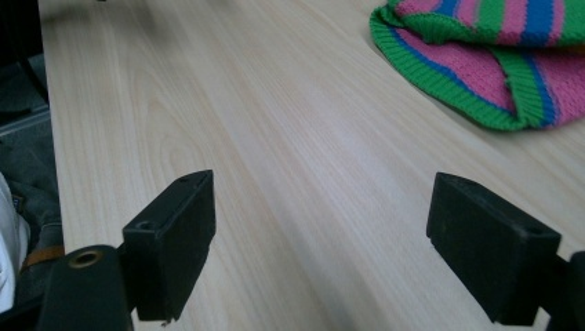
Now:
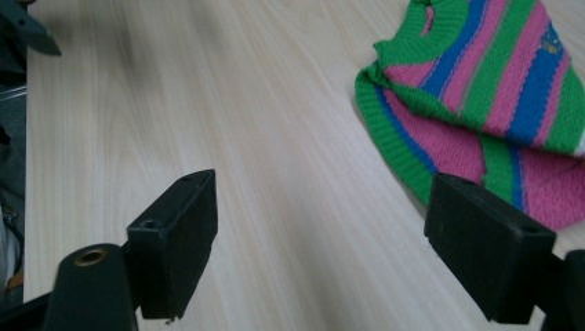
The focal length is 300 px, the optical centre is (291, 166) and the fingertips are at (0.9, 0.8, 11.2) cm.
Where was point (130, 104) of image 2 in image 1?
[152, 63]
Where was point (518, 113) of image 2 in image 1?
[529, 14]
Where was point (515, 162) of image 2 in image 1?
[532, 66]
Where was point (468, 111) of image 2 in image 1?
[483, 22]
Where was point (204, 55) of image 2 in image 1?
[219, 21]
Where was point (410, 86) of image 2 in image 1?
[424, 12]
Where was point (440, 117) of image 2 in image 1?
[457, 35]
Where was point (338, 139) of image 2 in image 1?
[362, 71]
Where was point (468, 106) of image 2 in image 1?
[482, 17]
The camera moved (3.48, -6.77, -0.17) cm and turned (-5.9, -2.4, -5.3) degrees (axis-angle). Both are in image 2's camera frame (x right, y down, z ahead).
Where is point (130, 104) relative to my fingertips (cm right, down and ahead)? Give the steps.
In image 1: (152, 63)
Lens distortion: small
Without the rotation = (152, 63) rotated by (5.9, 2.4, 5.3) degrees = (173, 17)
Parallax in y = 17 - 104 = -87 px
Pixels from centre = 17 - 166 = -149 px
Depth = (focal length × move down - pixels from centre × move ahead) / parallax = (300 × (-6.77) - (-149) × (-0.17)) / (-87) = (-2031 - 25.33) / (-87) = -2056.33 / (-87) = 23.6 cm
Right of the camera = (x - centre x) × depth / focal length = (130 - 291) × 23.6 / 300 = -12.7 cm
Down from the camera = (y - centre y) × depth / focal length = (104 - 166) × 23.6 / 300 = -4.9 cm
Offset = (right, down, depth) - fingertips = (-12.7, -4.9, 23.6) - (0.9, 0.8, 11.2) = (-13.6, -5.7, 12.4) cm
Is that point where the fingertips would close? no
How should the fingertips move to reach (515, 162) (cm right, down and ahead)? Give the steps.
In image 1: (532, 66)
Lens distortion: small
Without the rotation = (532, 66) rotated by (5.9, 2.4, 5.3) degrees = (574, 51)
Parallax in y = 51 - 162 = -111 px
Pixels from centre = 51 - 166 = -115 px
Depth = (focal length × move down - pixels from centre × move ahead) / parallax = (300 × (-6.77) - (-115) × (-0.17)) / (-111) = (-2031 - 19.55) / (-111) = -2050.55 / (-111) = 18.5 cm
Right of the camera ≈ 14.0 cm
Down from the camera ≈ -0.3 cm
Offset = (right, down, depth) - fingertips = (14.0, -0.3, 18.5) - (0.9, 0.8, 11.2) = (13.1, -1.1, 7.3) cm
Is that point where the fingertips would close? no
